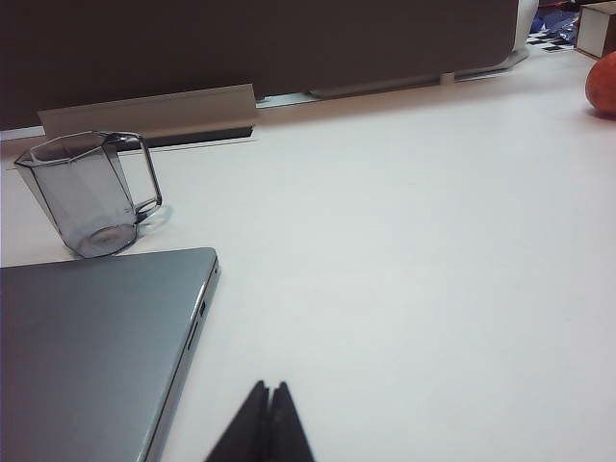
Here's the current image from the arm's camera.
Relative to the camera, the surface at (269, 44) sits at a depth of 27 in.
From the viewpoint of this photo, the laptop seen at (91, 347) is 11 in away.
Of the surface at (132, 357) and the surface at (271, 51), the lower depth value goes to the surface at (132, 357).
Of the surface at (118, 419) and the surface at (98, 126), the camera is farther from the surface at (98, 126).
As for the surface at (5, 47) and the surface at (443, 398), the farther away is the surface at (5, 47).
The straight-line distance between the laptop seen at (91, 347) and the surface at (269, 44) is 21 in.
